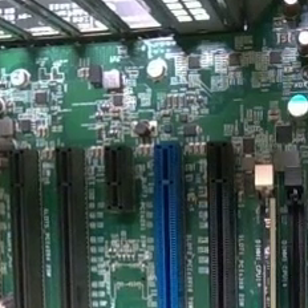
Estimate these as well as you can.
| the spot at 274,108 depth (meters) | 0.201 |
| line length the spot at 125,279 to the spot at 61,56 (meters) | 0.096 |
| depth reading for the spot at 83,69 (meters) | 0.226 |
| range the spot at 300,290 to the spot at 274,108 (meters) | 0.071 |
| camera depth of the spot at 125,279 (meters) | 0.214 |
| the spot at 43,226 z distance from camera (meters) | 0.225 |
